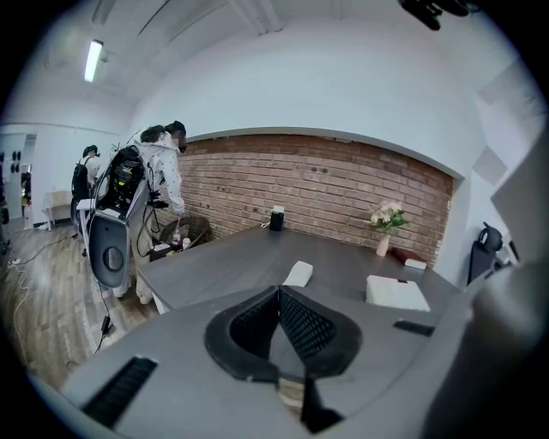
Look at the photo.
Based on this photo, what's the distance between the handset at 298,273 and the spot at 274,260 (meters)? -> 0.142 m
How much distance lies between the spot at 285,274 and the spot at 306,176, point to point (meters)? -> 0.694 m
What's the distance to the handset at 298,273 from the camera position (meters)? -> 0.311 m
Which is closer to where the photo was taken from, the spot at 203,173 or the spot at 274,260? -> The spot at 274,260
What's the range from the camera to the spot at 306,176 (meters)? -> 0.846 m
Distance of the spot at 203,173 relative to the spot at 214,237 (meters)? -> 0.632 m
How far is the spot at 329,242 from the spot at 236,145 (meters)? -> 1.053 m
Do you think the spot at 329,242 or the spot at 236,145 is closer to the camera? -> The spot at 329,242
